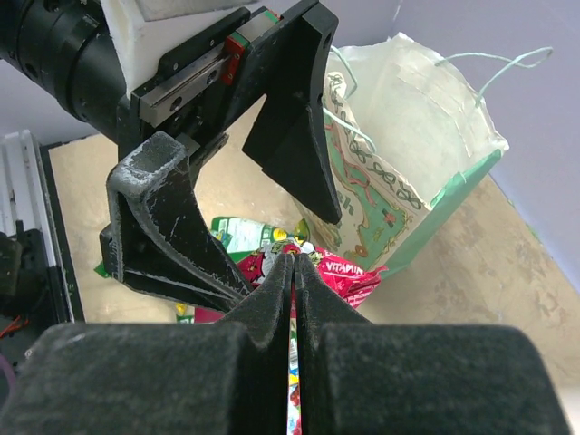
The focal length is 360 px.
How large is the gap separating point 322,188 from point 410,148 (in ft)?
1.117

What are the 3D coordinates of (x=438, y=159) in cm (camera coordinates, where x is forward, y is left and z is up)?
(46.7, -18.7, 8.2)

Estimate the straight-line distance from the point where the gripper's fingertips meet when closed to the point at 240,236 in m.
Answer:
0.392

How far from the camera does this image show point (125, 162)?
0.309 ft

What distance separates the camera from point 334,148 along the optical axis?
0.383 metres

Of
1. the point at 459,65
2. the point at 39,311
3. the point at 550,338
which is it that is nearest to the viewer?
the point at 39,311

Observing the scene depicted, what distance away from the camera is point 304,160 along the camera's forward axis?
0.674 feet

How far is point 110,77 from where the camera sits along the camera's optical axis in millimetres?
135

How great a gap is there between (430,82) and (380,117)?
91 millimetres

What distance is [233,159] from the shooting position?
0.626 metres

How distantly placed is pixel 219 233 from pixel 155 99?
427 mm

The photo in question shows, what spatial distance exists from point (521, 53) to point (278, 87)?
536 mm

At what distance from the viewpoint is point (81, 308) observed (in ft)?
1.665

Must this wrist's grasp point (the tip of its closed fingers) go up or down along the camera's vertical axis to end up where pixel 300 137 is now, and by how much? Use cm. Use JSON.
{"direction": "up", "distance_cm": 6.2}

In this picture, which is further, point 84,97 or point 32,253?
point 32,253

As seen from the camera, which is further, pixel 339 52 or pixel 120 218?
pixel 339 52

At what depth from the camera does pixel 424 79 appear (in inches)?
17.07

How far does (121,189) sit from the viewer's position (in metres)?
0.094

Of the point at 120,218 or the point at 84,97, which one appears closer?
the point at 120,218

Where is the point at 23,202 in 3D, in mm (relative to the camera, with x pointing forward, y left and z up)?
(565, 439, 32)

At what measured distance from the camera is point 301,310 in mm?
88

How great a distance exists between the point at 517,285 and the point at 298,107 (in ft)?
1.772

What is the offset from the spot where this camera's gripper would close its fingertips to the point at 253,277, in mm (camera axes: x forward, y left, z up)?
(21, 19, -11)

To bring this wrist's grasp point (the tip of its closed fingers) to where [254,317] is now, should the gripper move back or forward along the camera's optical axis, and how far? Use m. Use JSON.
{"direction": "back", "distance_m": 0.068}

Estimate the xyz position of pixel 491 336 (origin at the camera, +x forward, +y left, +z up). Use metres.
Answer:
(0.034, -0.019, -0.011)

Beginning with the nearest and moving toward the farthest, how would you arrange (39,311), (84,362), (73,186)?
(84,362)
(39,311)
(73,186)

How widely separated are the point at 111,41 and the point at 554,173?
0.634 metres
